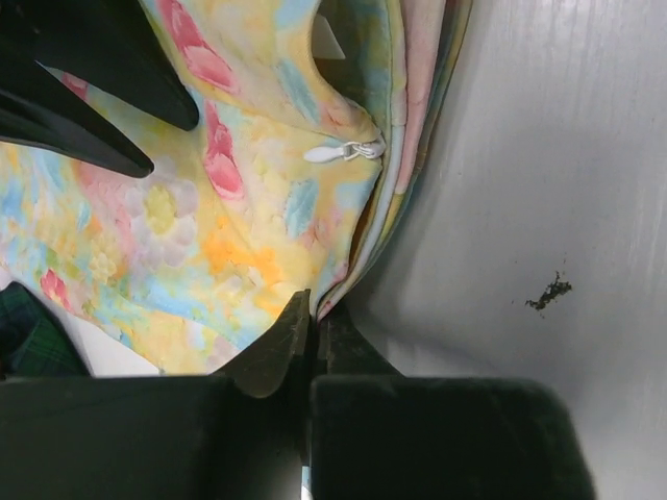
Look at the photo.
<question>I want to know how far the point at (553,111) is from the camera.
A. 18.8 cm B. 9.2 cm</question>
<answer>B</answer>
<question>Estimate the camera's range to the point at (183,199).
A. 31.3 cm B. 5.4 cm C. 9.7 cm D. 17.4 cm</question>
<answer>D</answer>
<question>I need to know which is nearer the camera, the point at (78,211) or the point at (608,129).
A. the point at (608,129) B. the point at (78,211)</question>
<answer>A</answer>
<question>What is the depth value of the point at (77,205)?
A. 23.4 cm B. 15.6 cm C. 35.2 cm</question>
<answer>A</answer>
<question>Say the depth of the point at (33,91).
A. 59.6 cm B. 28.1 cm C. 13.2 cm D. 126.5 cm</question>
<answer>C</answer>
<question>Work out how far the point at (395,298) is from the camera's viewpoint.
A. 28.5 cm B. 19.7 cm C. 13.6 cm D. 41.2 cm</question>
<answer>C</answer>
